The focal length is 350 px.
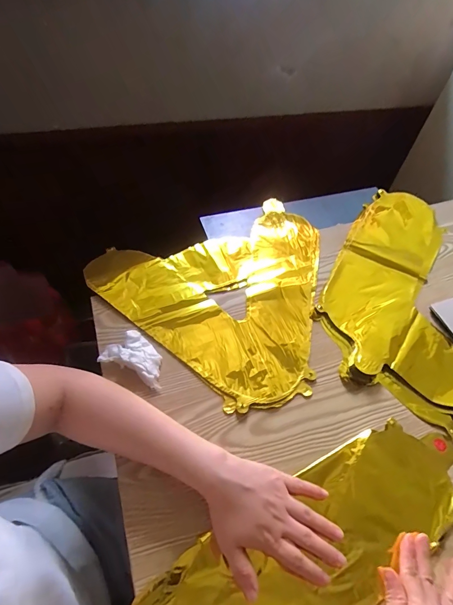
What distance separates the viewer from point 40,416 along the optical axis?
1.173 ft

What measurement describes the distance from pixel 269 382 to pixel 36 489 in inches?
15.66

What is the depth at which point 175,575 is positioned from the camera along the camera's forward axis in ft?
1.16

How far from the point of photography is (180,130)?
0.95 meters

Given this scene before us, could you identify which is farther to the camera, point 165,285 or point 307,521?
point 165,285

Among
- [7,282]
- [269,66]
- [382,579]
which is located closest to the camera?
[382,579]

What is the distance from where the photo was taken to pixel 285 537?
362 millimetres

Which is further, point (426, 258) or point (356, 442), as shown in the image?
point (426, 258)

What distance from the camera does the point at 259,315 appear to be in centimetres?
53.3

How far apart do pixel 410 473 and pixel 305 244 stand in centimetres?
37.9

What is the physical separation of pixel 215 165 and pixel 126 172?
27.2 cm

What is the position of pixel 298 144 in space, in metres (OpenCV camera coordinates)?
(0.222, -0.487, 1.080)

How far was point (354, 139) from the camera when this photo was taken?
1.06 metres

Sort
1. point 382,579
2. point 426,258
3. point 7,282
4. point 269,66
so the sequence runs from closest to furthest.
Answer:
point 382,579 → point 426,258 → point 269,66 → point 7,282

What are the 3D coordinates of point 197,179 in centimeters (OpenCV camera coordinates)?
(-9.1, -39.2, 111.9)

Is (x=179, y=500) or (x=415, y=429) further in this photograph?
(x=415, y=429)

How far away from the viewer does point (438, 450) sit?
1.444ft

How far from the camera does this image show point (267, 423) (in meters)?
0.45

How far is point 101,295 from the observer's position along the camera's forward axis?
0.54m

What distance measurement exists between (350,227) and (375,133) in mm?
556

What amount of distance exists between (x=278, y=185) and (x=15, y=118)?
0.77 m

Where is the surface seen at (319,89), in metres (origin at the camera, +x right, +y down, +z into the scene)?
(0.264, -0.604, 0.991)

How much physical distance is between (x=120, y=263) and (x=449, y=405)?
0.53m
